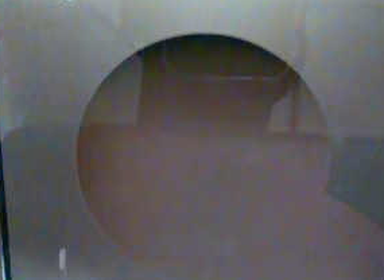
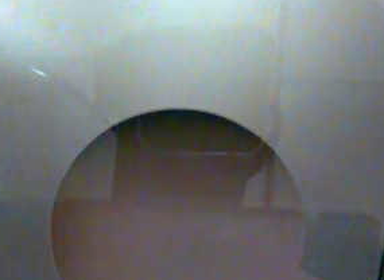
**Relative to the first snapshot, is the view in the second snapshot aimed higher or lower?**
Higher.

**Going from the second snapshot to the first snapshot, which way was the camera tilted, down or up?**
Down.

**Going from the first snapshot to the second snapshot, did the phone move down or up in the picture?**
Down.

